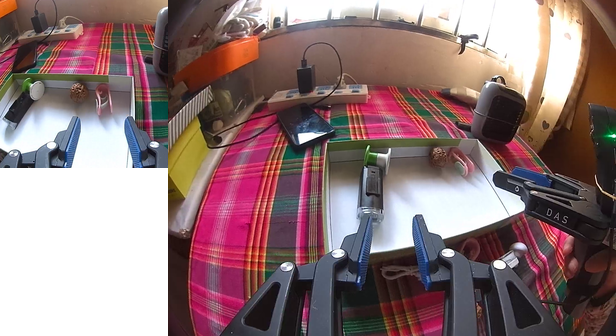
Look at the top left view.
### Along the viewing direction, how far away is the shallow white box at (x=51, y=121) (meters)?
The shallow white box at (x=51, y=121) sits about 0.196m away.

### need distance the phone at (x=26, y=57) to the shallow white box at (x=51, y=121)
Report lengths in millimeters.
Approximately 233mm.

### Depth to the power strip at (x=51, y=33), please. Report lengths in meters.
The power strip at (x=51, y=33) sits about 0.405m away.

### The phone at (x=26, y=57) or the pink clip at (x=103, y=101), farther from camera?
The phone is the farther one.

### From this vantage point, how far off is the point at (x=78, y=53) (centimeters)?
Its depth is about 31.5cm.

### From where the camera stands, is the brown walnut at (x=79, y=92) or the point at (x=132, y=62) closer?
That's the brown walnut at (x=79, y=92).

